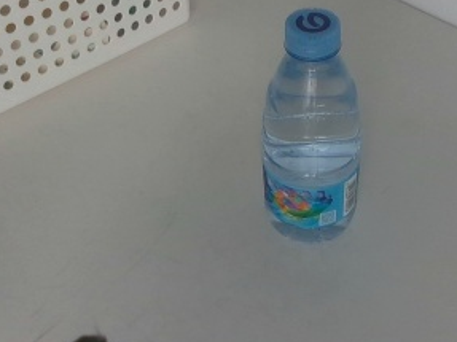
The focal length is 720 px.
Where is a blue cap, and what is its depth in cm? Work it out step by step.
Location: (312, 24)
Endpoints: (285, 34), (339, 34)
Size in pixels = 339 - 285 = 54 px
True size ≈ 3.0 cm
Distance = focal length * true size / size in pixels = 720 * 3.0 / 54 = 40.0 cm
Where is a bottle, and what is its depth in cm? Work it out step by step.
Location: (312, 118)
Endpoints: (263, 124), (359, 124)
Size in pixels = 359 - 263 = 96 px
True size ≈ 5.9 cm
Distance = focal length * true size / size in pixels = 720 * 5.9 / 96 = 44.2 cm
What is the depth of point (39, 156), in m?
0.579
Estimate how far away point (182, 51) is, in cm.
67.5
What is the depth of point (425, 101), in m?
0.625
